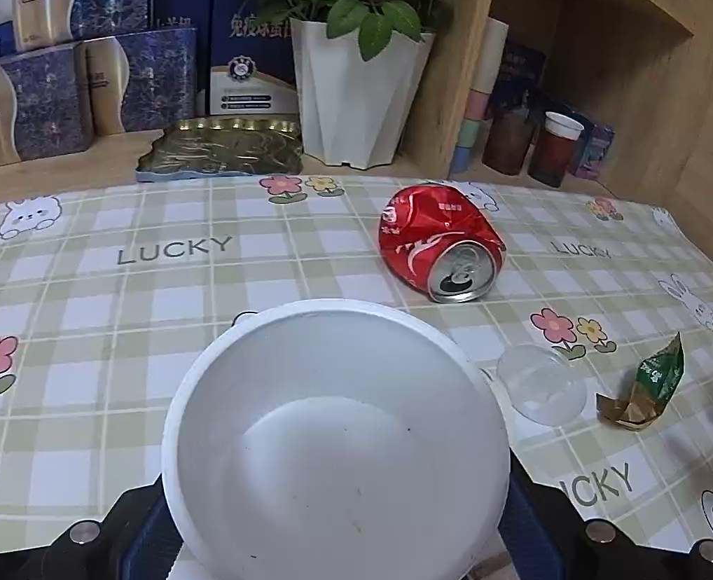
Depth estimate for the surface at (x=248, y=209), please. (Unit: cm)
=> approximately 37.4 centimeters
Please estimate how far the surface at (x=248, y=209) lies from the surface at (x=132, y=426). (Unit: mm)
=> approximately 229 millimeters
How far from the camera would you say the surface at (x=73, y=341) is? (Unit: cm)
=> approximately 22.8 centimeters
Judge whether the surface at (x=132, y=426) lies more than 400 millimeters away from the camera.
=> no
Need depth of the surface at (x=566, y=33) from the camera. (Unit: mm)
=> approximately 722 millimeters
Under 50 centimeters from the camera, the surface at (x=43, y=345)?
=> yes
